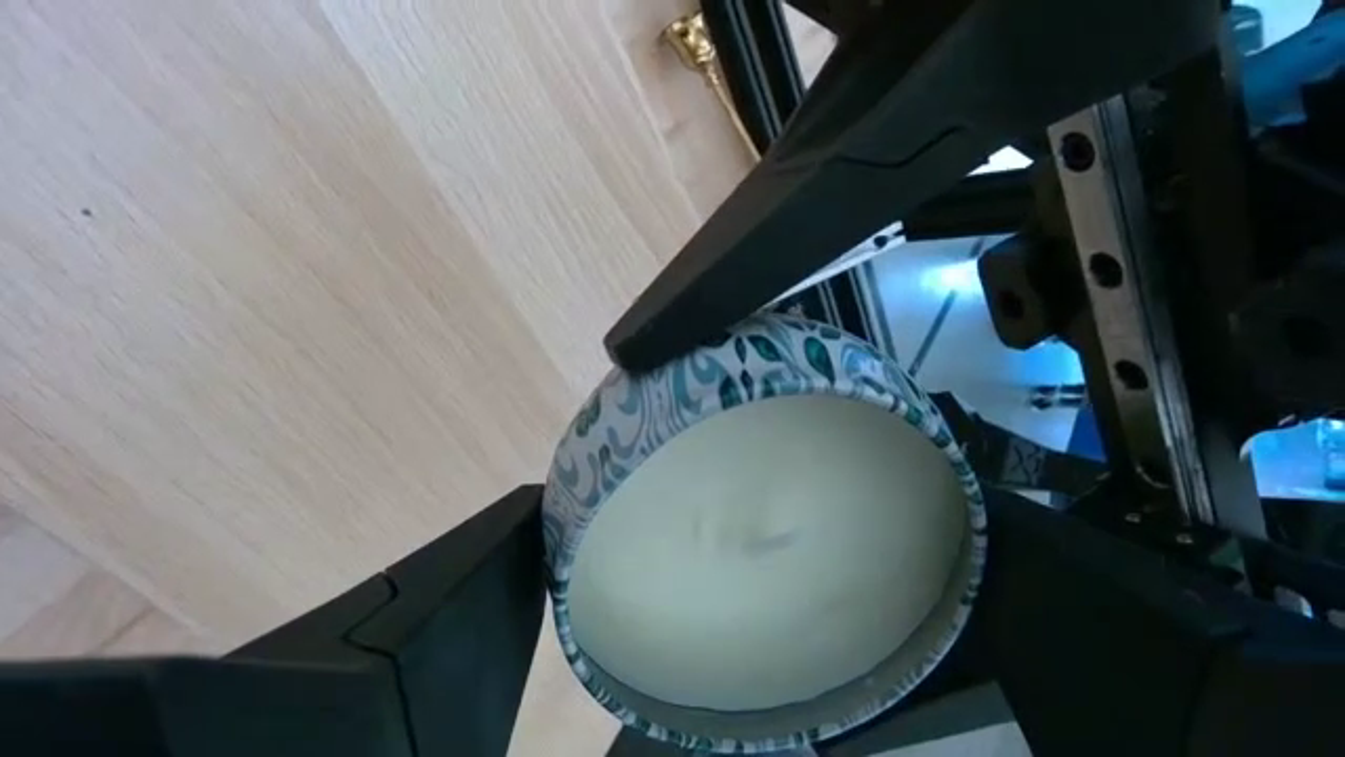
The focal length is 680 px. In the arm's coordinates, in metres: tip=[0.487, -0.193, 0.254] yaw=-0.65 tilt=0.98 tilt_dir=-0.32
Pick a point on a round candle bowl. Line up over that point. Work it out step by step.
Round candle bowl: pixel (761, 551)
Spot straight below the gripper: (740, 504)
Gap right in the image ≈ -0.011 m, after correcting for the viewing angle (in raw pixels, the point is right of the landing spot)
Gap up in the image ≈ -0.003 m
Image right, in the arm's axes = (cos(yaw), sin(yaw)) = (cos(-0.65), sin(-0.65)) = (0.796, -0.605)
Image up, in the arm's axes = (-sin(yaw), cos(yaw)) = (0.605, 0.796)
Move = gap right · image right + gap up · image up = -0.011 · (0.796, -0.605) + (-0.003) · (0.605, 0.796) = (-0.011, 0.004) m
Target = tip + move = (0.487, -0.193) + (-0.011, 0.004) = (0.476, -0.189) m
Distance to move = √((-0.011)² + 0.004²) = 0.012 m
Lined up to begin with (within 0.02 m)? 0.012 < 0.02, so yes
